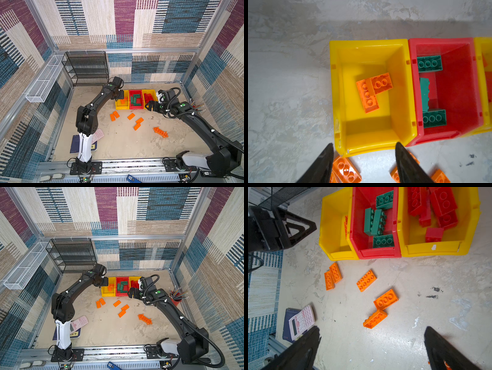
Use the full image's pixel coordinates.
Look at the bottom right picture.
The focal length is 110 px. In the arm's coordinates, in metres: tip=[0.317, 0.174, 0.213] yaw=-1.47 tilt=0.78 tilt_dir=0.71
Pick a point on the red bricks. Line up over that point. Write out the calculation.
Red bricks: at (440, 200)
Where the gripper would land: (410, 305)
Offset right in the image ≈ 0.077 m
Offset up in the image ≈ 0.196 m
Image right, in the arm's axes = (cos(yaw), sin(yaw)) = (cos(-1.47), sin(-1.47)) = (0.101, -0.995)
Image up, in the arm's axes = (-sin(yaw), cos(yaw)) = (0.995, 0.101)
Move = offset right × image right + offset up × image up = 0.077 × (0.101, -0.995) + 0.196 × (0.995, 0.101) = (0.203, -0.057) m
Goal = tip + move = (0.317, 0.174) + (0.203, -0.057) = (0.520, 0.117) m
Distance to move = √(0.203² + (-0.057)²) = 0.211 m
Lined up already (within 0.02 m)? 0.211 ≥ 0.02, so no
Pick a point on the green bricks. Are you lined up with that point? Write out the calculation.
Green bricks: at (376, 222)
Where the gripper would land: (410, 305)
Offset right in the image ≈ -0.067 m
Offset up in the image ≈ 0.203 m
Image right, in the arm's axes = (cos(yaw), sin(yaw)) = (cos(-1.47), sin(-1.47)) = (0.101, -0.995)
Image up, in the arm's axes = (-sin(yaw), cos(yaw)) = (0.995, 0.101)
Move = offset right × image right + offset up × image up = -0.067 × (0.101, -0.995) + 0.203 × (0.995, 0.101) = (0.195, 0.087) m
Goal = tip + move = (0.317, 0.174) + (0.195, 0.087) = (0.512, 0.261) m
Distance to move = √(0.195² + 0.087²) = 0.214 m
Lined up (within 0.02 m)? 0.214 ≥ 0.02, so no
